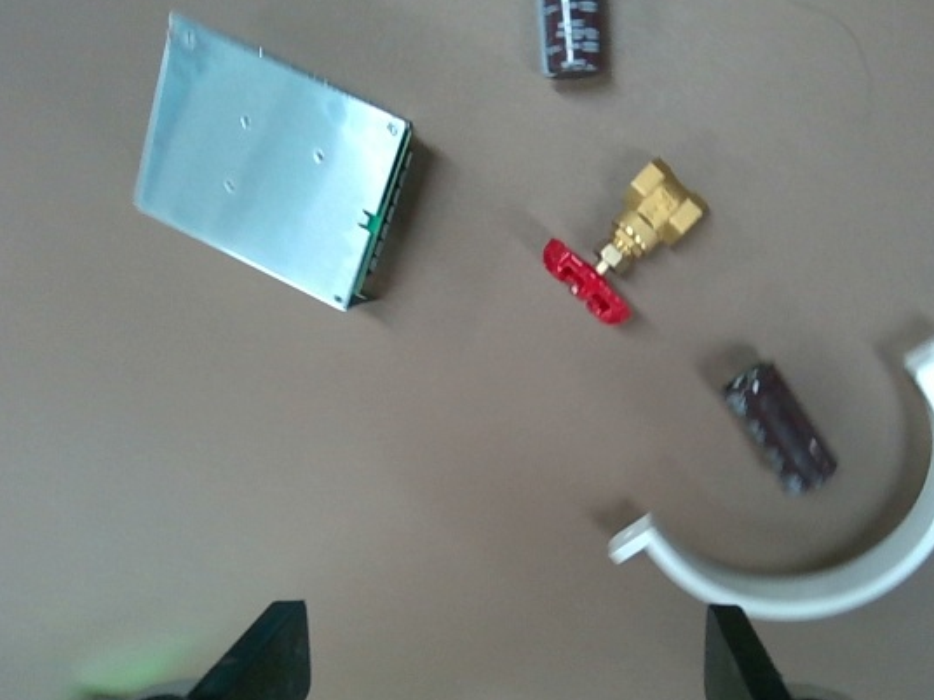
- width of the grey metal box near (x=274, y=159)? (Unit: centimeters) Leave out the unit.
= 13.4
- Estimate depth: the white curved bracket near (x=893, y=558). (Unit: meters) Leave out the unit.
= 0.338
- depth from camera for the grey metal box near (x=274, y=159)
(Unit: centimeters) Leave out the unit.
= 32.9
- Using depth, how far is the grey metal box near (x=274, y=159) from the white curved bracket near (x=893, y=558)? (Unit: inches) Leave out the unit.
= 14.4
